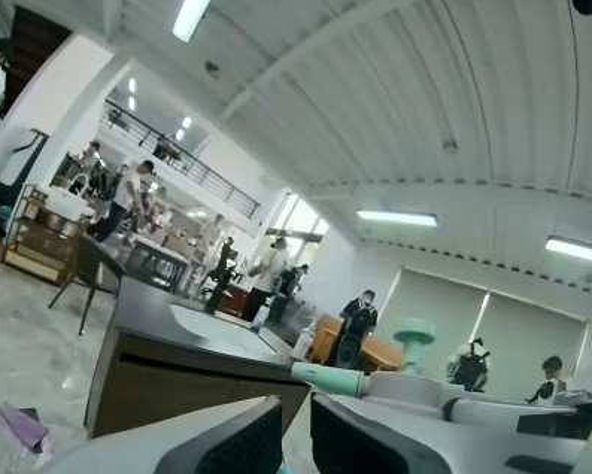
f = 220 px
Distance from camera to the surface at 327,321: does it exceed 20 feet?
Nope.
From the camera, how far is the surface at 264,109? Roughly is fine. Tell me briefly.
The surface at 264,109 sits 9 feet from the camera.
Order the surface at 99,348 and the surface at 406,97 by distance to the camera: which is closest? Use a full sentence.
Of the surface at 99,348 and the surface at 406,97, nearest the camera position is the surface at 99,348.
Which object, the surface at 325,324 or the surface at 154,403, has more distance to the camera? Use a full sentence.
Looking at the surface at 325,324 and the surface at 154,403, the one further back is the surface at 325,324.
